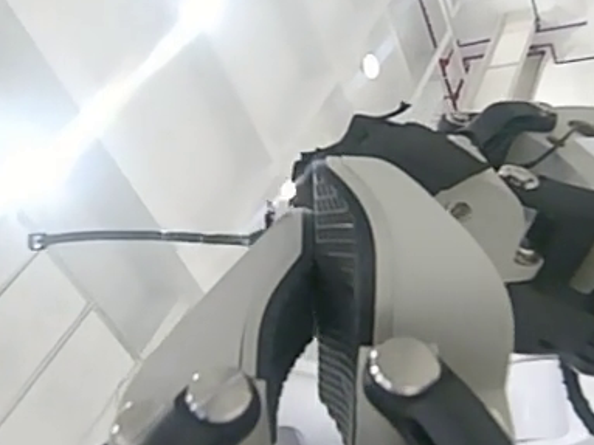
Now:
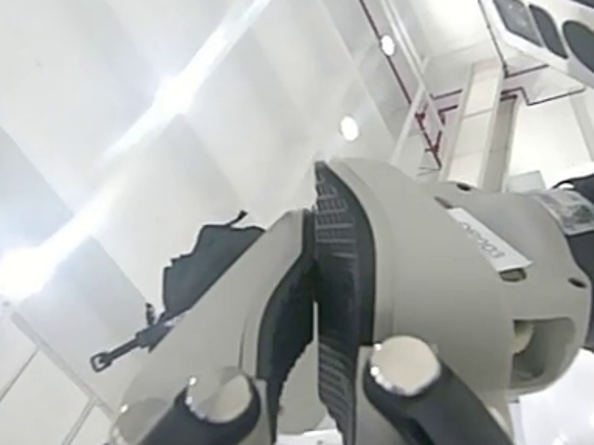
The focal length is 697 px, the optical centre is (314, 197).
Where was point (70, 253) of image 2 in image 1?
[78, 157]
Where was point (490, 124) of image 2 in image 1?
[514, 78]
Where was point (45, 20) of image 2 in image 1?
out of view
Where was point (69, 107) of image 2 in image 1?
[91, 11]
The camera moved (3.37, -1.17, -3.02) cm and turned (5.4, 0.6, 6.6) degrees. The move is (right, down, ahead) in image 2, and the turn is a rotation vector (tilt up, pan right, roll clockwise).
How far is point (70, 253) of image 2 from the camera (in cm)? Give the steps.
In image 1: (78, 157)
Lens distortion: small
Without the rotation = (78, 157) rotated by (-5.4, -0.6, -6.6) degrees = (70, 251)
Disparity in y = 251 - 253 = -2 px, too small to triangulate
Depth by eye: about 557.7 cm
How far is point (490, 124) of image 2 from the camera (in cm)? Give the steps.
In image 1: (514, 78)
Lens distortion: small
Without the rotation = (514, 78) rotated by (-5.4, -0.6, -6.6) degrees = (493, 124)
Disparity in x = 493 - 490 = 3 px, too small to triangulate
Depth by eye: about 743.6 cm
